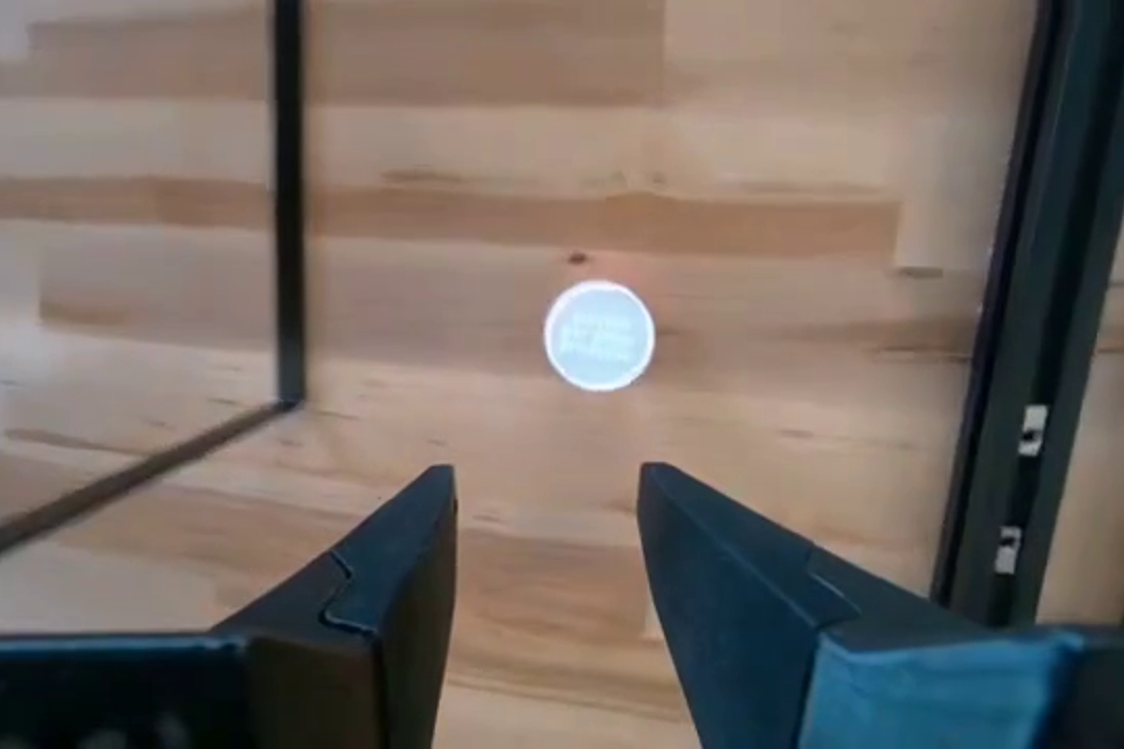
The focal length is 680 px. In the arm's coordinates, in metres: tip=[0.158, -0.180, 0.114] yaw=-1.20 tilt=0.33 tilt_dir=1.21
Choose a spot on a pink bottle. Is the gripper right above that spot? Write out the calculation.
Pink bottle: at (600, 336)
Going straight down, the gripper lands at: (616, 378)
Error right in the image ≈ 0.000 m
Error up in the image ≈ 0.020 m
Image right, in the arm's axes = (cos(yaw), sin(yaw)) = (cos(-1.20), sin(-1.20)) = (0.362, -0.932)
Image up, in the arm's axes = (-sin(yaw), cos(yaw)) = (0.932, 0.362)
Move = error right × image right + error up × image up = 0.000 × (0.362, -0.932) + 0.020 × (0.932, 0.362) = (0.019, 0.007) m
New position = tip + move = (0.158, -0.180) + (0.019, 0.007) = (0.177, -0.173) m
Length of the move = √(0.019² + 0.007²) = 0.02025 m
Lined up (within 0.02 m)? 0.02025 ≥ 0.02, so no
